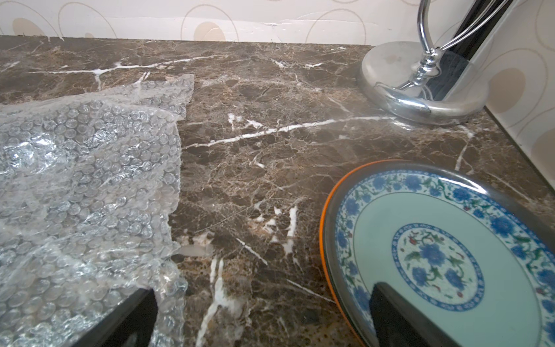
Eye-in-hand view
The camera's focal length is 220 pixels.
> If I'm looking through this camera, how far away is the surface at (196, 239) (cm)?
17.0 centimetres
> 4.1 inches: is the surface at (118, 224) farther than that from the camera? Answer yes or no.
yes
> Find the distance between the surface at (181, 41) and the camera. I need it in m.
0.349 metres
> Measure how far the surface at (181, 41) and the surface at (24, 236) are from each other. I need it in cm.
31.4 centimetres
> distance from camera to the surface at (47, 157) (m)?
0.202 metres
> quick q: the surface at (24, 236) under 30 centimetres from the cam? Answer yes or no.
yes
